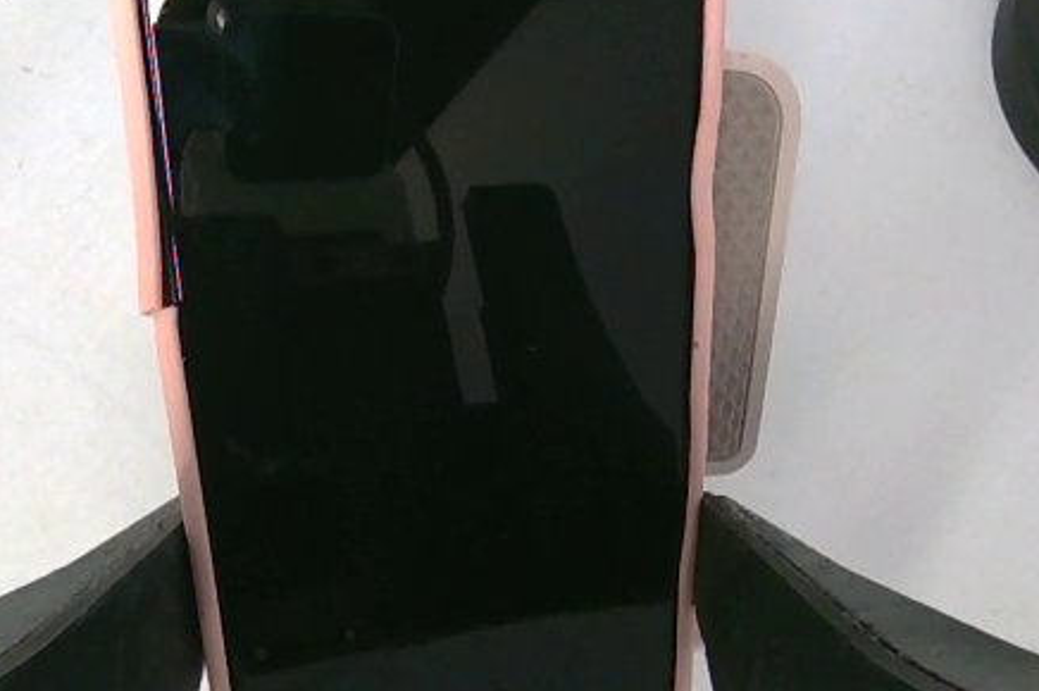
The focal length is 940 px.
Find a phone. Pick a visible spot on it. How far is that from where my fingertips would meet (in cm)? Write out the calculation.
Where the fingertips would meet: pixel (453, 517), depth ≈ 14.9 cm
Phone: pixel (420, 58), depth ≈ 11.3 cm
Ahead = object depth − fingertip depth = 11.3 − 14.9 = -3.6 cm
Right of the fingertips ≈ -0.4 cm
Down from the fingertips ≈ -6.0 cm
Straight-line distance = √(ahead² + right² + down²) = √((-3.6)² + (-0.4)² + (-6.0)²) = 7.0 cm
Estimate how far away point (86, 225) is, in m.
0.26
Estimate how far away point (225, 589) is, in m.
0.13
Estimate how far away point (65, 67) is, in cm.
26.6
